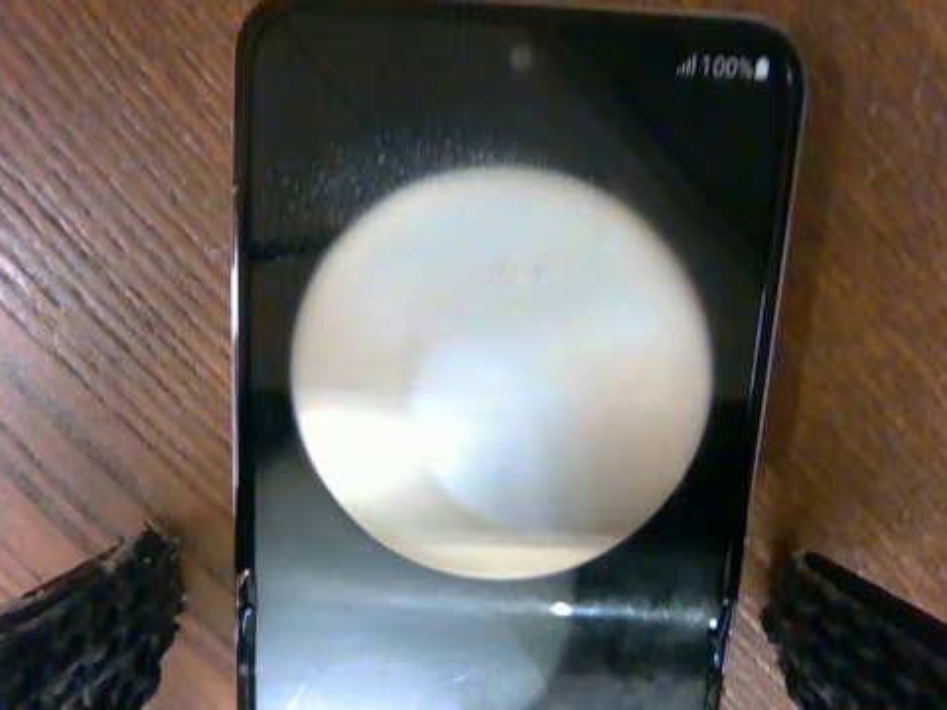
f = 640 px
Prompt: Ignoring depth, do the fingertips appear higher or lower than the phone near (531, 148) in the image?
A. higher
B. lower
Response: B

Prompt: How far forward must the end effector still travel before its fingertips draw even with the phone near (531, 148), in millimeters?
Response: 13 mm

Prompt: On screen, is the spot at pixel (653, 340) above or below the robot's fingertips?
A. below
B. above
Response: B

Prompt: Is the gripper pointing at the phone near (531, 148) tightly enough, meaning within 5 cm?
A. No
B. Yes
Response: A

